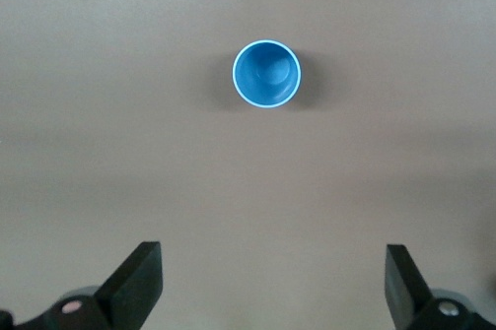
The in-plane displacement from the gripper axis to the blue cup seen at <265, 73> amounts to 4cm to the left and 7cm up.
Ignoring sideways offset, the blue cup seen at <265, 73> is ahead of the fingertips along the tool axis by 39cm.
